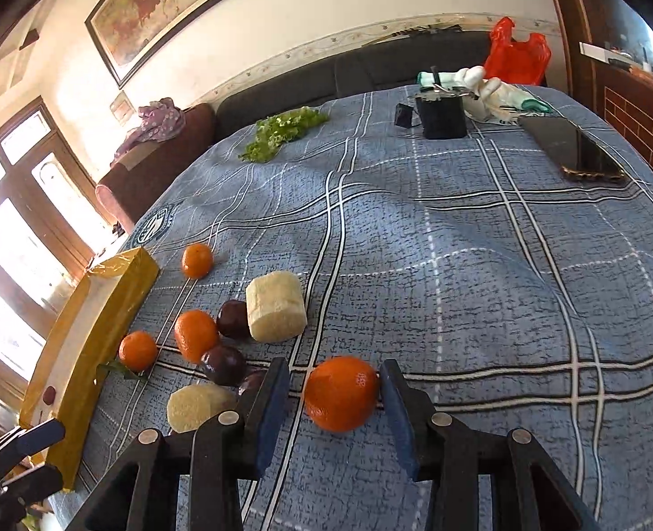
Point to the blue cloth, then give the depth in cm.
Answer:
[471,298], 13.3 cm

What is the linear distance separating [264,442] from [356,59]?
5.029 ft

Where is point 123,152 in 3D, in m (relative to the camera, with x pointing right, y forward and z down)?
(-1.162, 1.181, -0.685)

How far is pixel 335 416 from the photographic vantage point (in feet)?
0.34

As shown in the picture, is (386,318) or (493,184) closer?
(386,318)

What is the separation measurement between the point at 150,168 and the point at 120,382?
1.45 meters

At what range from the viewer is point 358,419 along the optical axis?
104 millimetres

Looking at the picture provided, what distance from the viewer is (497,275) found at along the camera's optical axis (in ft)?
0.41

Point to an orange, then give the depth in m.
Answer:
(342, 393), 0.106 m

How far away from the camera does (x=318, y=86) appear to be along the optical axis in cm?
125.4

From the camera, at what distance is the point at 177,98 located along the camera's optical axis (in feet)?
5.34

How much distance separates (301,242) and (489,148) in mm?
212

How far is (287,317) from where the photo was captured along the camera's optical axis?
15.5 centimetres

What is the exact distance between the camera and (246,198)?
1.124 feet

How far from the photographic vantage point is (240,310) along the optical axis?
17.6 cm

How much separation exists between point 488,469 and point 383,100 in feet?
1.79

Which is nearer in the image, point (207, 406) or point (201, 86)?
point (207, 406)

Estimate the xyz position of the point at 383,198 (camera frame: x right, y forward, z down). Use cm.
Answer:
(4.2, 20.2, -5.1)

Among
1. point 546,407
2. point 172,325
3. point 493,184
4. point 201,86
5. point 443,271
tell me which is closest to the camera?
point 546,407
